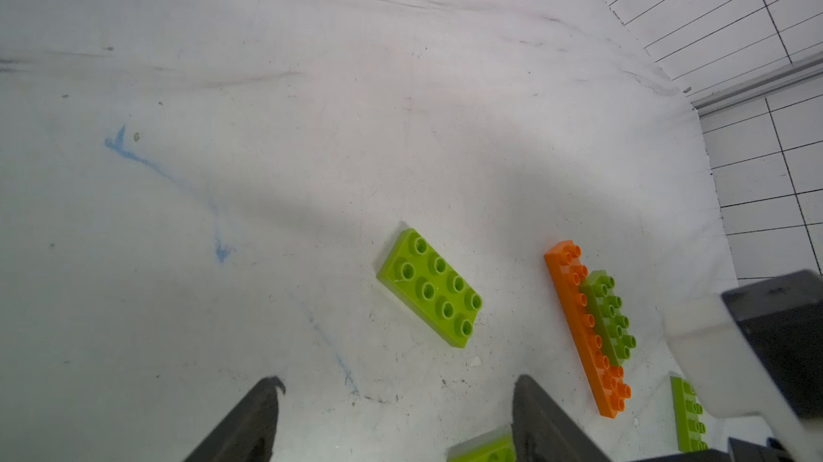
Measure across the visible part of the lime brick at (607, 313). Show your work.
Real size ≈ 7.2 cm
Opposite edges: (592, 272), (625, 361)
Size in the image = √((625 - 592)² + (361 - 272)²) = 95 px
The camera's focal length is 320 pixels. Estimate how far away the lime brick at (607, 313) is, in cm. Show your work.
Distance = focal length × real size / size in the image = 320 × 7.2 / 95 = 24.3 cm
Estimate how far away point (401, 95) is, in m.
0.21
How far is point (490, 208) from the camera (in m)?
0.23
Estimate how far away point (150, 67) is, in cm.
13.0
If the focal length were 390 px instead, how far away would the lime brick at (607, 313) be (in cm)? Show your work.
Distance = focal length × real size / size in the image = 390 × 7.2 / 95 = 29.6 cm
